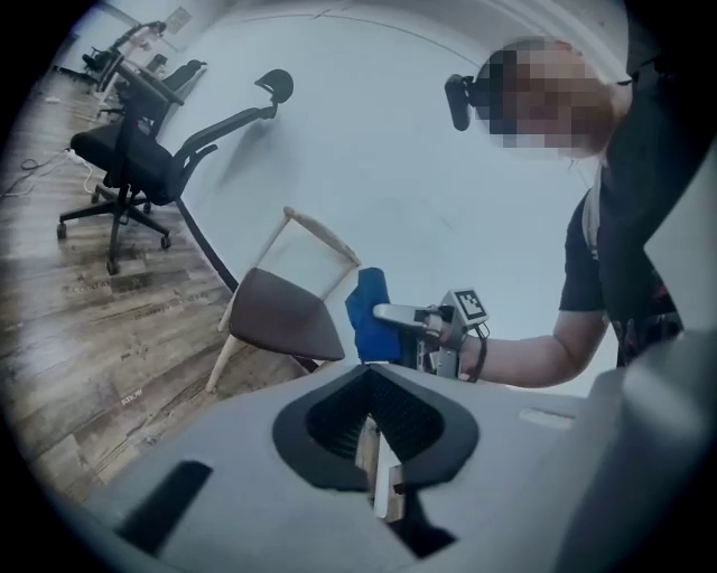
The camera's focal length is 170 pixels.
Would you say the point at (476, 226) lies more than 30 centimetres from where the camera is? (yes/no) Yes
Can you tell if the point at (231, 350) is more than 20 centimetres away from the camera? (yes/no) Yes
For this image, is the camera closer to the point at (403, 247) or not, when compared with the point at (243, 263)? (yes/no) Yes
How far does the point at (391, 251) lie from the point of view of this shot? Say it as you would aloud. Seventy-six centimetres
